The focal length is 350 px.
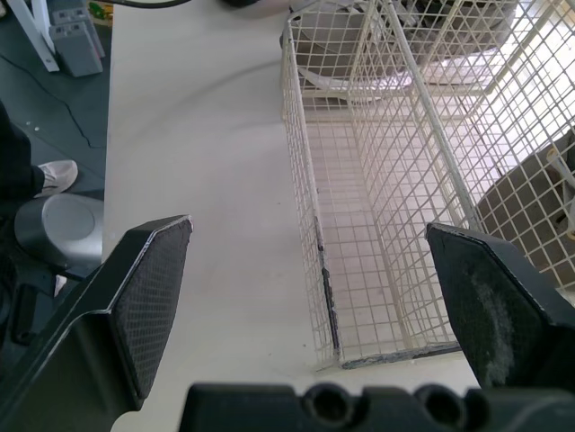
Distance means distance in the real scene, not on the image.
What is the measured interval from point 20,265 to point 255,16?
0.40m

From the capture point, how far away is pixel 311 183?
0.21 metres

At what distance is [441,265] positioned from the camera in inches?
3.68

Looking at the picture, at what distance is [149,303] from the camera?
7.2 cm

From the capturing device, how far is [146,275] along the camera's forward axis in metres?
0.07

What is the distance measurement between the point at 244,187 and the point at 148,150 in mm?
101

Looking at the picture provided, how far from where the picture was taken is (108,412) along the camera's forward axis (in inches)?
2.52

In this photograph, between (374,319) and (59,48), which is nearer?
(374,319)

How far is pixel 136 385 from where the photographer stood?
2.64 inches

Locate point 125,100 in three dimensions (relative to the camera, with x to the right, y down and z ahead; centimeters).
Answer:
(-16.7, -11.6, 36.1)

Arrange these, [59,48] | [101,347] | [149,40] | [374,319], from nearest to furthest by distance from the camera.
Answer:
[101,347], [374,319], [149,40], [59,48]

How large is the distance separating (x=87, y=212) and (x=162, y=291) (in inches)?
17.10

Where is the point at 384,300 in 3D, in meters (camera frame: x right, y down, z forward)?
(0.080, 0.071, 0.283)

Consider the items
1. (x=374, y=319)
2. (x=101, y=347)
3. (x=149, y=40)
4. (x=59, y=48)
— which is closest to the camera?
(x=101, y=347)

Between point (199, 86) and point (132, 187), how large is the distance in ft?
0.45

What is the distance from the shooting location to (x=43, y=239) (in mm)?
412

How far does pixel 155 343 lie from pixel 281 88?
0.34m

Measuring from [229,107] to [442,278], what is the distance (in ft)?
1.04

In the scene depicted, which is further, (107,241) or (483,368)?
(107,241)

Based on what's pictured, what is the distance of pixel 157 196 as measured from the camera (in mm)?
313

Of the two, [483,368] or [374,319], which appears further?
[374,319]

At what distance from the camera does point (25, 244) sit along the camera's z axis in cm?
40.7

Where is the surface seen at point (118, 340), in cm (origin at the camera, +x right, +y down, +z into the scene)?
(-3.0, 2.2, 6.1)
